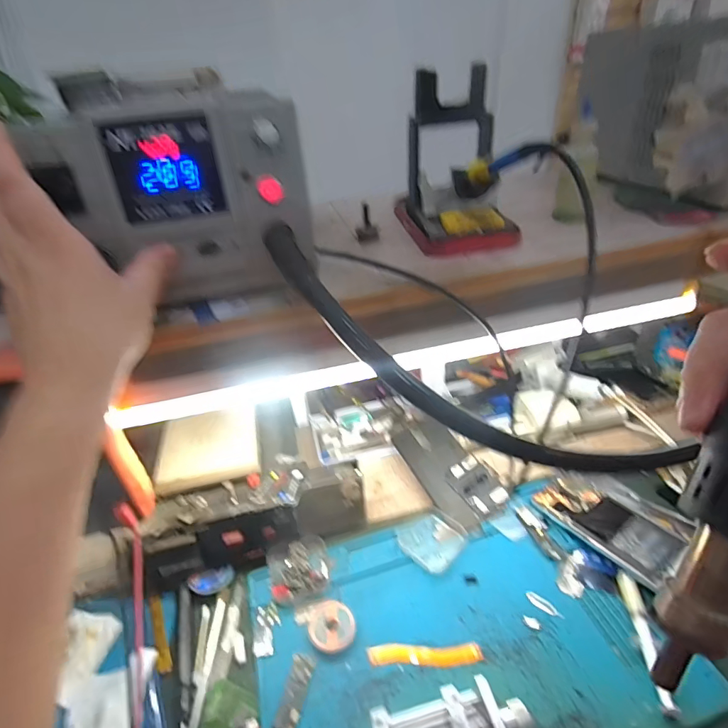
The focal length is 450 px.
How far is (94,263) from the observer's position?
26.4cm

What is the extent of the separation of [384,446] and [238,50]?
130.8 cm

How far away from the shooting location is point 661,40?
46.3 cm

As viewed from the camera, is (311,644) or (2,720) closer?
(2,720)

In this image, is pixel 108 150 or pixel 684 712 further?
pixel 684 712

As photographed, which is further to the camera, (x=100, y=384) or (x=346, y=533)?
(x=346, y=533)

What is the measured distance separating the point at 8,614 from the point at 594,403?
1.947ft

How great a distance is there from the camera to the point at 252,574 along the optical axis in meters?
0.480

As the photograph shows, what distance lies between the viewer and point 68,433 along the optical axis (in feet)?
0.765

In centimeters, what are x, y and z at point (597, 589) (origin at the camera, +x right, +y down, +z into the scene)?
(22.8, 22.1, 43.8)

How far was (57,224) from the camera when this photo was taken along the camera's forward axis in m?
0.255

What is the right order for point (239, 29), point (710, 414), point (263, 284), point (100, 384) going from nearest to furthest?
point (710, 414)
point (100, 384)
point (263, 284)
point (239, 29)

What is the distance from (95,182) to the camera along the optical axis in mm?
296

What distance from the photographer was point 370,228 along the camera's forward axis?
46.9cm

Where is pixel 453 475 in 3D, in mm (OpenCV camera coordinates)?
(111, 137, 550)

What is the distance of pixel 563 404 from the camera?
604 mm

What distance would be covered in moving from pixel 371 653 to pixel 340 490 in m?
0.162

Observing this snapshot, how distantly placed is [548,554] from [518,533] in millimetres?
35

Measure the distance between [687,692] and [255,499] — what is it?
0.409 m

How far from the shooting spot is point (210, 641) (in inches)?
16.85

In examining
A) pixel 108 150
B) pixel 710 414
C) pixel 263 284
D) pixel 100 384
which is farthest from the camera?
pixel 263 284

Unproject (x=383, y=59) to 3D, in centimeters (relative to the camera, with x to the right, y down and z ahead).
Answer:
(5.7, -88.9, 130.4)

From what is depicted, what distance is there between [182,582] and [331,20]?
143.0cm
